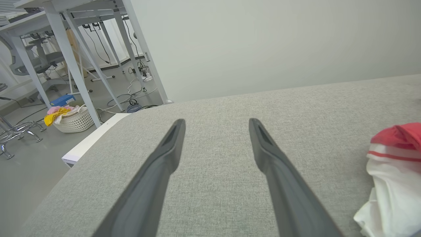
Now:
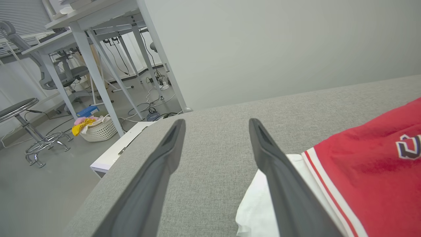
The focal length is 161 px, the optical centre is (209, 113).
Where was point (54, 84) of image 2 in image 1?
[26, 70]
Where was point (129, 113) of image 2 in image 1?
[108, 104]
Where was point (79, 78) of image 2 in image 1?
[55, 64]
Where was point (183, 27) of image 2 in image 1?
[165, 16]
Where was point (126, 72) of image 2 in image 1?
[107, 61]
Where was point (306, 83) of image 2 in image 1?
[286, 81]
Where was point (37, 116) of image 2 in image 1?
[6, 103]
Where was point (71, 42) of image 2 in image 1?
[46, 24]
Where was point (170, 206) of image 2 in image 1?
hidden
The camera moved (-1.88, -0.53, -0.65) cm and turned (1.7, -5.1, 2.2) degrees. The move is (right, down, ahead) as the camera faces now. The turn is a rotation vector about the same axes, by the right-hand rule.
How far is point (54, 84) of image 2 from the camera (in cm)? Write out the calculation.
Same point in image 1: (26, 70)
Lens distortion: too large to triangulate
Depth ≈ 195.4 cm
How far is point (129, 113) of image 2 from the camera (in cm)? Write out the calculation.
Same point in image 1: (108, 104)
Lens distortion: small
Corrected for the turn = (108, 104) rotated by (-1.7, 5.1, -2.2) degrees = (127, 113)
Disparity in x = 127 - 129 = -2 px, too small to triangulate
Depth ≈ 155.8 cm
